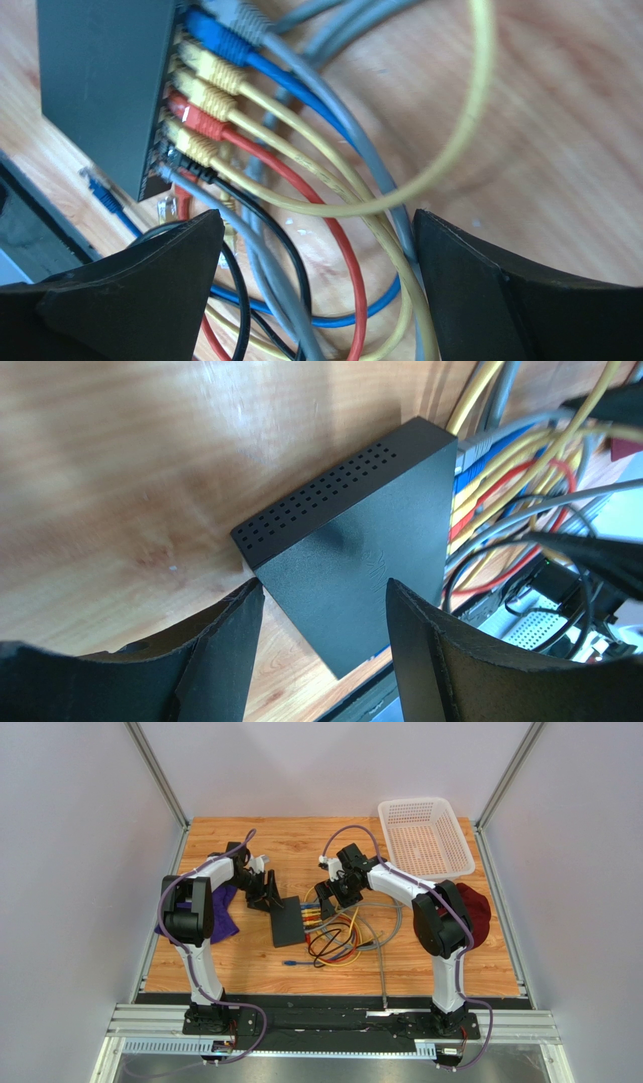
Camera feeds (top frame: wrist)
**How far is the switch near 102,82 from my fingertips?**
around 143 mm

